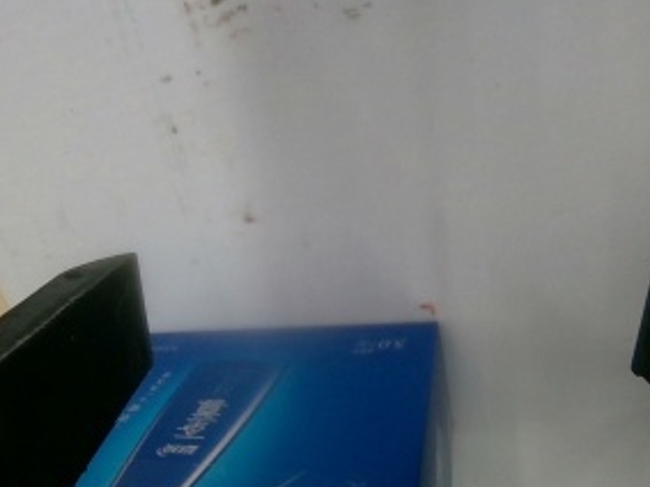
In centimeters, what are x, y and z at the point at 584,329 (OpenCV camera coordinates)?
(16.6, 5.5, 31.2)

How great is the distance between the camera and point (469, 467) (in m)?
0.37

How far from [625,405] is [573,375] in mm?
41

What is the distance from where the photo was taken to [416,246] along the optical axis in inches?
12.66

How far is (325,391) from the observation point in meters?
0.28

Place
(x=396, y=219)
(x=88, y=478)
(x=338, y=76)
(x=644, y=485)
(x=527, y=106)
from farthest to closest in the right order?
(x=644, y=485) → (x=396, y=219) → (x=338, y=76) → (x=527, y=106) → (x=88, y=478)

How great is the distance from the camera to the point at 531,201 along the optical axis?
11.53 inches

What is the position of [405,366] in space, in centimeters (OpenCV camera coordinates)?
(4.8, 7.3, 29.3)

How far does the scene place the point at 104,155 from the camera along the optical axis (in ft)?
1.17

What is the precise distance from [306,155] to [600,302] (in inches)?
8.10

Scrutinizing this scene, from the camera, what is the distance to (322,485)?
215 millimetres

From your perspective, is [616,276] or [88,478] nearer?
[88,478]

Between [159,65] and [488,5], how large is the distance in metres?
0.20

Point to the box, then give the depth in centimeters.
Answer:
(279,428), 25.9 centimeters

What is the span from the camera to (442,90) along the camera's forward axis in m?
0.28

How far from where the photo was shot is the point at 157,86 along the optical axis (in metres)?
0.33

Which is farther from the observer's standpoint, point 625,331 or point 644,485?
point 644,485

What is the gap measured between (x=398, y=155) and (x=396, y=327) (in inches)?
4.60
